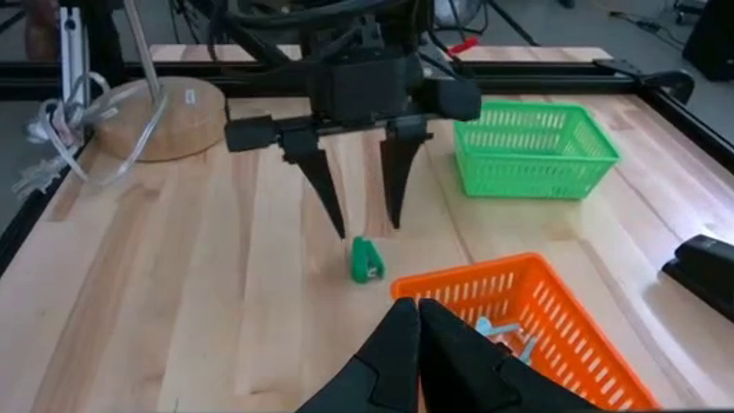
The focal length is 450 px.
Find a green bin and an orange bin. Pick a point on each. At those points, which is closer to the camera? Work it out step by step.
Green bin: pixel (549, 163), depth ≈ 42.2 cm
Orange bin: pixel (507, 289), depth ≈ 32.1 cm
Depths: 32.1 < 42.2
Answer: orange bin
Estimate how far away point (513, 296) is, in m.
0.326
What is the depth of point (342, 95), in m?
0.278
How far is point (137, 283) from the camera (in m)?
0.348
